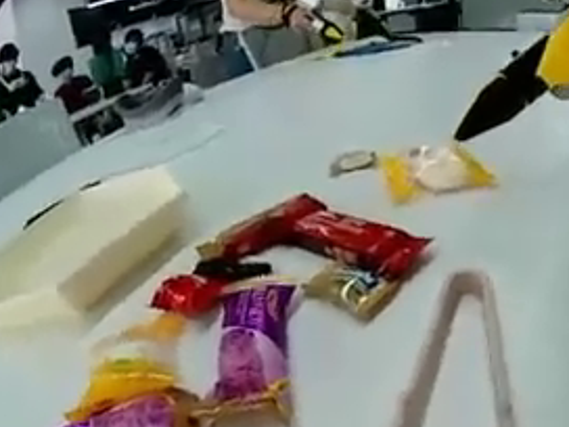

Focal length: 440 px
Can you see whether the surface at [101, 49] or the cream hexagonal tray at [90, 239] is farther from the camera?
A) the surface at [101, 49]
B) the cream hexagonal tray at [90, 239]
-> A
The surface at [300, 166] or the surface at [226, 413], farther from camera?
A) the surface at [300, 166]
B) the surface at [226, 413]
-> A
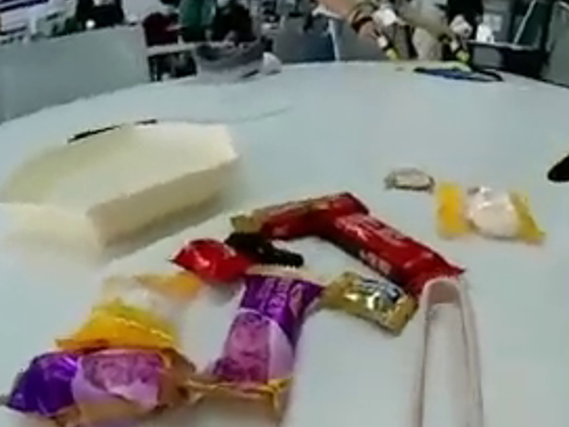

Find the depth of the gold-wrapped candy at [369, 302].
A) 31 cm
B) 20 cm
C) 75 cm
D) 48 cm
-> B
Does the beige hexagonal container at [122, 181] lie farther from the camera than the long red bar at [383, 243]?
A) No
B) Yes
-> B
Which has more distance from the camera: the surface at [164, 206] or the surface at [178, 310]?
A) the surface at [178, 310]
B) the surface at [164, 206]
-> B
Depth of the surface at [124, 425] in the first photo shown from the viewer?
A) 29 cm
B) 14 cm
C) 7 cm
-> B
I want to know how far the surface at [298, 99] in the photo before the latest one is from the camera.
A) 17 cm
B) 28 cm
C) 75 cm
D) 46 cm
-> C
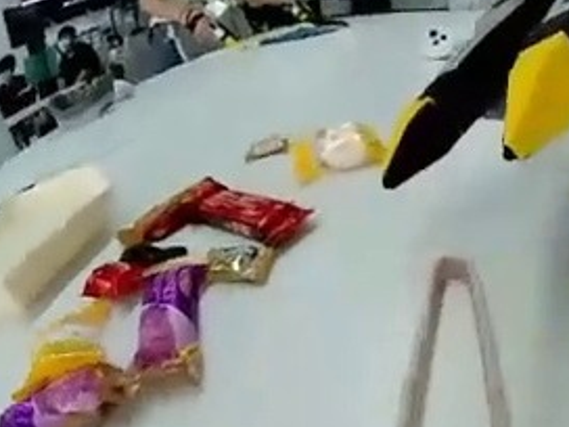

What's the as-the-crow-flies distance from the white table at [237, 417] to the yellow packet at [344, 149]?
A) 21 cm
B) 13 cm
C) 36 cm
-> A
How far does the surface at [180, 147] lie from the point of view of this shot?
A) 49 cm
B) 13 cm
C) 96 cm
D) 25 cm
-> A
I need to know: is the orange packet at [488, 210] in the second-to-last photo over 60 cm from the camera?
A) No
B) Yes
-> A
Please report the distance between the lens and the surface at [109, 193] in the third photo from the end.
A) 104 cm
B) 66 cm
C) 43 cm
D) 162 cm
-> C
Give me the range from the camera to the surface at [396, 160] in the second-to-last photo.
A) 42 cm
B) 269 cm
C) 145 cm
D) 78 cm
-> A
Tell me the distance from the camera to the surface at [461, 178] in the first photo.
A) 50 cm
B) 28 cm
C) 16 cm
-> B
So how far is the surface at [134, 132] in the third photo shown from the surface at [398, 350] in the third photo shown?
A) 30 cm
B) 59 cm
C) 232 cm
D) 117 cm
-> B
